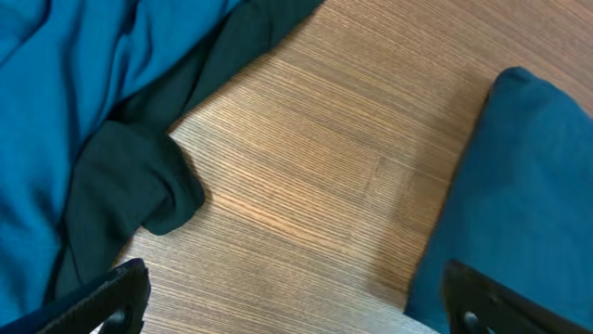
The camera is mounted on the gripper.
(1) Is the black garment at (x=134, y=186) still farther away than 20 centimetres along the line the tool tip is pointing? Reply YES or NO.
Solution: NO
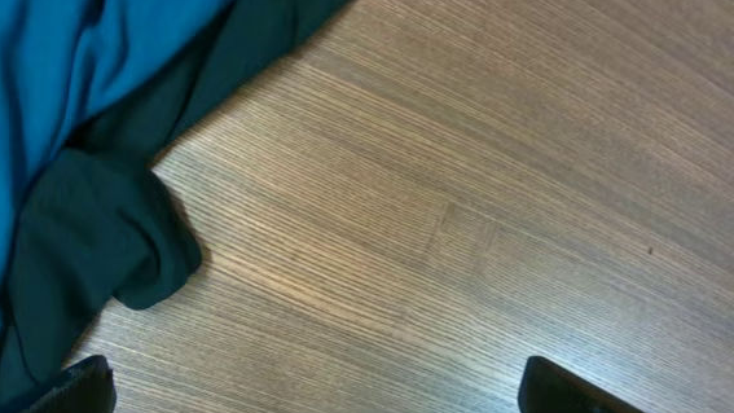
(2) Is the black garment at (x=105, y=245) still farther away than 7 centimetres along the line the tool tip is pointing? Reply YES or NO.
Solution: YES
